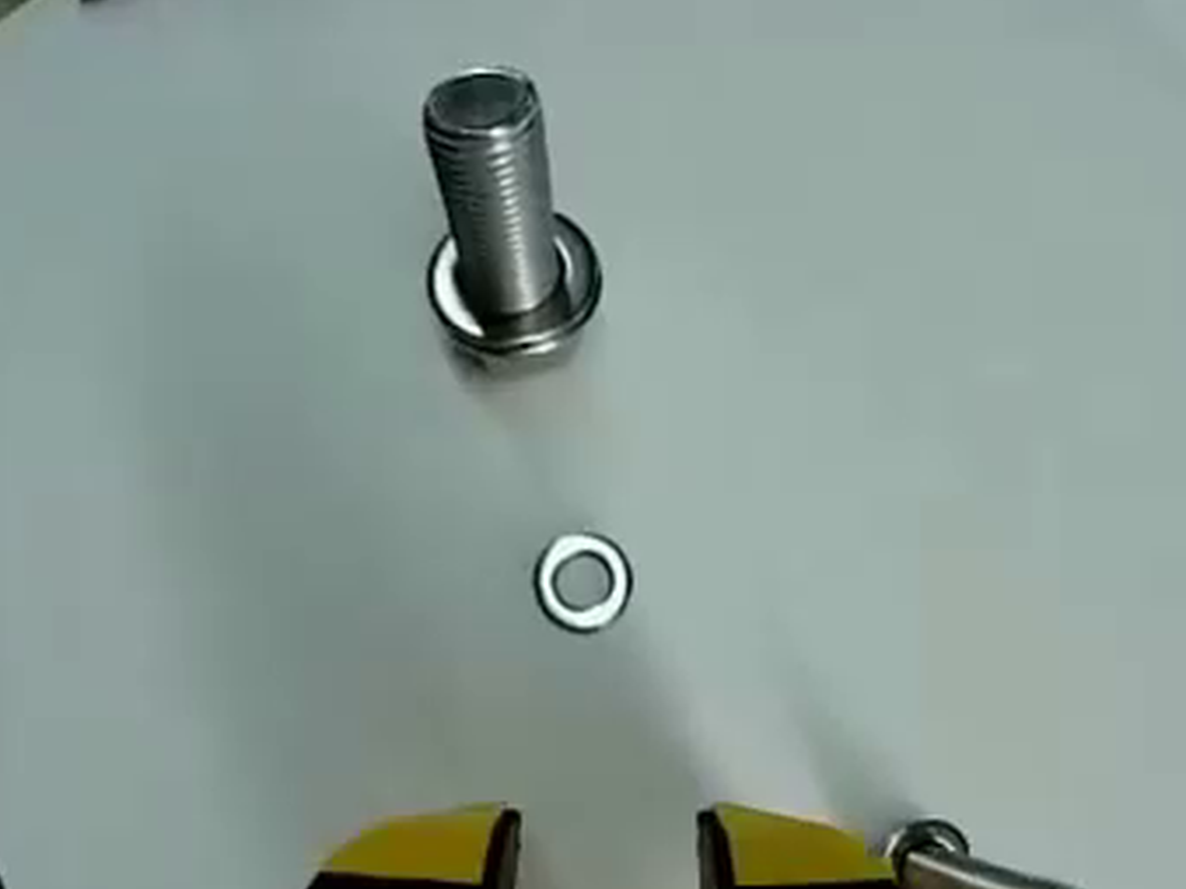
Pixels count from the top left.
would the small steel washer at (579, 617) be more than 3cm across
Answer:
no
